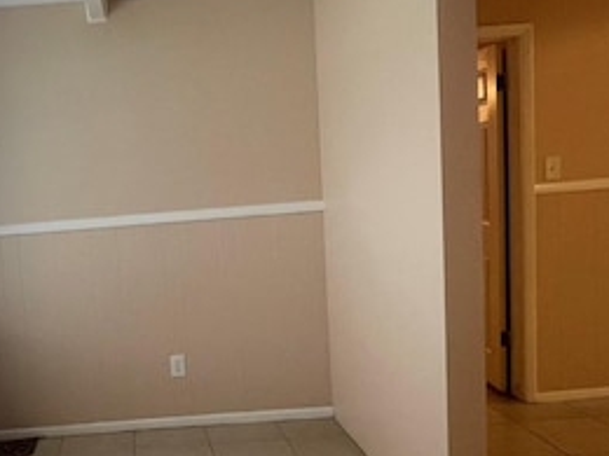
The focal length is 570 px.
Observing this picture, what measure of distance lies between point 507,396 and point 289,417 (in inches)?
53.5

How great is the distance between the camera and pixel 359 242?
9.46 ft

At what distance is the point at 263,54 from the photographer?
3.19 metres

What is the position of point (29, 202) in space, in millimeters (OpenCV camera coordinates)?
(-1528, -145, 2850)

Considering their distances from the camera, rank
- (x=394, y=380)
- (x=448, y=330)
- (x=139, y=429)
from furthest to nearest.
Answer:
(x=139, y=429)
(x=394, y=380)
(x=448, y=330)

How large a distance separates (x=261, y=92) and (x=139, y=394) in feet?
6.04

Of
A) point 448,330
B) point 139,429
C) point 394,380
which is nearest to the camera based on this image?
point 448,330

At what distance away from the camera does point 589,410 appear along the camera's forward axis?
3.69m

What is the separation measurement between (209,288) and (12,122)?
1.44 metres

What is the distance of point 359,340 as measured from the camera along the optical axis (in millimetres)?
2975

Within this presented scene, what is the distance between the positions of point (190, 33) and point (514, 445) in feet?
8.76

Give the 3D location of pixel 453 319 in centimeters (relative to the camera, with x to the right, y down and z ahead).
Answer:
(45, 32, 218)

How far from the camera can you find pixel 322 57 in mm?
3176

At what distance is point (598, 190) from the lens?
3796mm

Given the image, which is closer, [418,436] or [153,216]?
[418,436]

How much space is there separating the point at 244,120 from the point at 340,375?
4.91 ft

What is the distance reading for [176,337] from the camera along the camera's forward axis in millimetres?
3152

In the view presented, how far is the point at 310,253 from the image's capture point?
3.34 m

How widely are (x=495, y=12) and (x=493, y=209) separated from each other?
111 cm

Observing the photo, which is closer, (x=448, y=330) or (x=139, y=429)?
(x=448, y=330)

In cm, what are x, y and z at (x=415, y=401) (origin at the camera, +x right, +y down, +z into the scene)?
(38, 68, 243)

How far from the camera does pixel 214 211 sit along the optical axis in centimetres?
316
